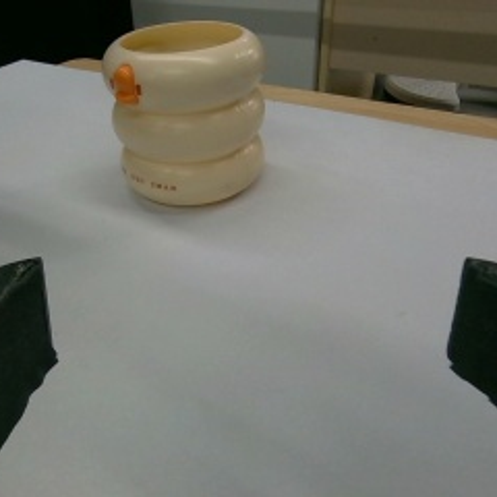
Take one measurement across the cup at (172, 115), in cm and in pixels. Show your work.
True size: about 9.8 cm
Opposite edges: (111, 123), (263, 104)
Size in the image = sqrt((263 - 111)^2 + (123 - 104)^2) = 153 px
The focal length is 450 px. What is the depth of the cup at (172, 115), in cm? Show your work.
Distance from the camera = focal length * true size / size in the image = 450 * 9.8 / 153 = 28.8 cm
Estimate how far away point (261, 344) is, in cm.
21.0
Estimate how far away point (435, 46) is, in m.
1.262
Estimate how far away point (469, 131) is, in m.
0.397
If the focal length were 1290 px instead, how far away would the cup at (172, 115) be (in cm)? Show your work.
Distance from the camera = focal length * true size / size in the image = 1290 * 9.8 / 153 = 82.6 cm
